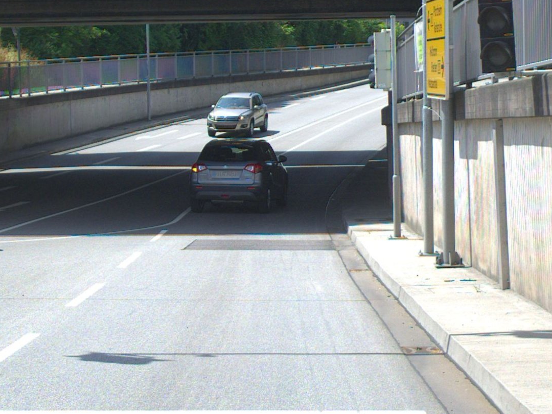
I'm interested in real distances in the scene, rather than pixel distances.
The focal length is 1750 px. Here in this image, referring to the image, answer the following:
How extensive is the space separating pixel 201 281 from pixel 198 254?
4.64 metres

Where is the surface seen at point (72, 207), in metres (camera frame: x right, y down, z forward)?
(-4.43, 0.01, 38.14)

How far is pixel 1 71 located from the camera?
60282 mm

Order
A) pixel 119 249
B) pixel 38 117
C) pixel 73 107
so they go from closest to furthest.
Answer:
pixel 119 249
pixel 38 117
pixel 73 107

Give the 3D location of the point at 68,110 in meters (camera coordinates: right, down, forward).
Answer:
(-8.02, -3.70, 67.87)

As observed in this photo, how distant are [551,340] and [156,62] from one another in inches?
2621

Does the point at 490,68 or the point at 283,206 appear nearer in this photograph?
the point at 490,68

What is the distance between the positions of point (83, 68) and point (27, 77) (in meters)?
7.00

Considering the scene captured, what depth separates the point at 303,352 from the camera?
14.0 m

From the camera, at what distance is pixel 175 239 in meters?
29.7

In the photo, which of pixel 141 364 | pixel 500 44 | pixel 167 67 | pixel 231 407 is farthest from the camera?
pixel 167 67

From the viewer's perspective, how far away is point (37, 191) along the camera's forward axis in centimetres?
4397

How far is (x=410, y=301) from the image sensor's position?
1860 cm

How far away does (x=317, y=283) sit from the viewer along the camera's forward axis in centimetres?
2104

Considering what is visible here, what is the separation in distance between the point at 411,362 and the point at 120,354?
2.31 m

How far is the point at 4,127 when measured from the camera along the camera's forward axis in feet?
197

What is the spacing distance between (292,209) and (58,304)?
20.1 metres

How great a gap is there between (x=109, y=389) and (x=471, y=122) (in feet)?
39.2

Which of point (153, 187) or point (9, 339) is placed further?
point (153, 187)

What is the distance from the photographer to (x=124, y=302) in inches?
723

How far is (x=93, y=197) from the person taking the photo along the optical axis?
139 feet

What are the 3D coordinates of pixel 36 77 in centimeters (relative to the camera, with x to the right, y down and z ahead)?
(-878, -471, 6416)

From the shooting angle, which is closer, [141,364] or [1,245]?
[141,364]
